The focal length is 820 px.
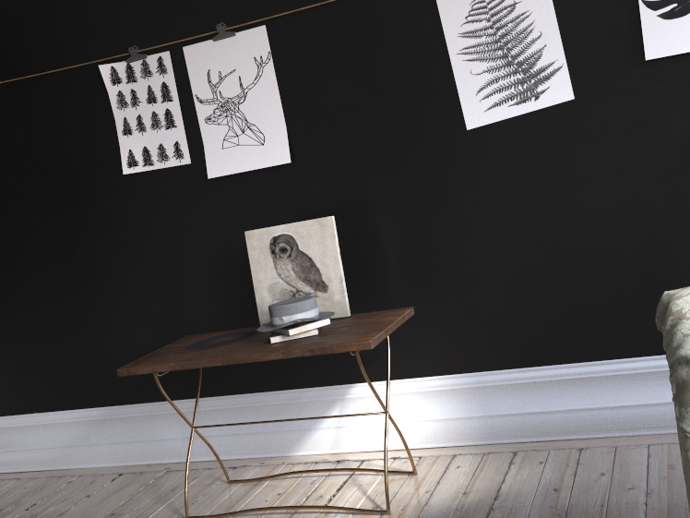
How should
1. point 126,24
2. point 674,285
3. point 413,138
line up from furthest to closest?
1. point 126,24
2. point 413,138
3. point 674,285

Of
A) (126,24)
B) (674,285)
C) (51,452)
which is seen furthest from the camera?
(51,452)

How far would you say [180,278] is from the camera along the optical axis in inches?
165

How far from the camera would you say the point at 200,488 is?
12.8ft

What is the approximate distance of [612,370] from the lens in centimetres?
347

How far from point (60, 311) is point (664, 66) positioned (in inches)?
129

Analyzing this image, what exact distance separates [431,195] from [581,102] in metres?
0.75

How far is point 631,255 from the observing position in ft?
11.1

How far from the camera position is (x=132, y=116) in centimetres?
412

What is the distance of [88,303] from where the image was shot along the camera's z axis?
14.5 feet

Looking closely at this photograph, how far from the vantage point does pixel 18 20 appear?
4274 millimetres

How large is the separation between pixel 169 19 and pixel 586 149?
2.06 metres

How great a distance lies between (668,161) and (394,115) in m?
1.17

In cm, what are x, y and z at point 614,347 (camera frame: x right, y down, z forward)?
(115, 38, 347)

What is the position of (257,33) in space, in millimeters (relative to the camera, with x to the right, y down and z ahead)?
(-406, -1049, 3802)

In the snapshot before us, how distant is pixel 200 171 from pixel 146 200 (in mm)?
362

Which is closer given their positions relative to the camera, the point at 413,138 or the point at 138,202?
the point at 413,138

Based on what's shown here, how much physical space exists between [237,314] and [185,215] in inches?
22.0

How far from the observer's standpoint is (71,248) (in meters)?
4.41

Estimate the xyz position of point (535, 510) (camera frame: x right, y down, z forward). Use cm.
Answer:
(69, 91, 297)

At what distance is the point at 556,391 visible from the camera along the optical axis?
11.7 ft

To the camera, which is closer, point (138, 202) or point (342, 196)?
point (342, 196)

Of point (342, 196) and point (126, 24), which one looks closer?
point (342, 196)
